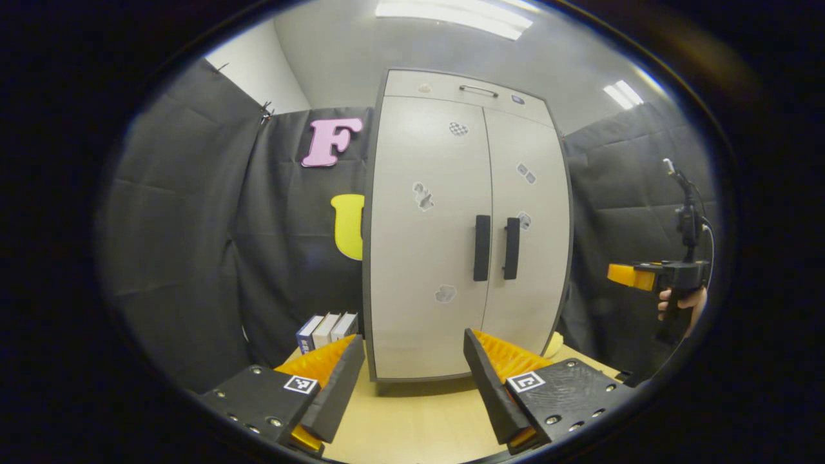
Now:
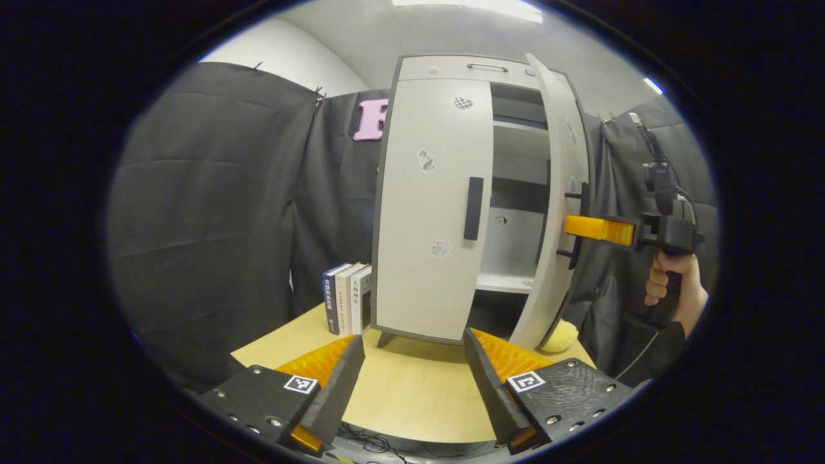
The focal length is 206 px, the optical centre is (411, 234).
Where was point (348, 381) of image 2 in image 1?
on the gripper
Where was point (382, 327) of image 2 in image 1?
[381, 378]
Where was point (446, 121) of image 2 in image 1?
[443, 150]
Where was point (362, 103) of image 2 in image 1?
[314, 123]
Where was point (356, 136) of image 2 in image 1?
[305, 162]
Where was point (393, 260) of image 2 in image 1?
[391, 309]
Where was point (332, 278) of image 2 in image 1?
[310, 338]
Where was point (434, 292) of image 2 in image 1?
[440, 338]
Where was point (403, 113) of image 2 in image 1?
[393, 136]
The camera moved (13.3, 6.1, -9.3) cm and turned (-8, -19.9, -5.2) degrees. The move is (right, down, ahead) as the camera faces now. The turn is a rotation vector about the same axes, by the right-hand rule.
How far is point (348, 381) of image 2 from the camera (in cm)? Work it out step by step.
Same point in image 1: it moves with the camera, so can't triangulate
Depth ≈ 9.4 cm
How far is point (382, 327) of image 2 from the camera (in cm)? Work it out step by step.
Same point in image 1: (381, 378)
Lens distortion: too large to triangulate
Depth ≈ 56.9 cm
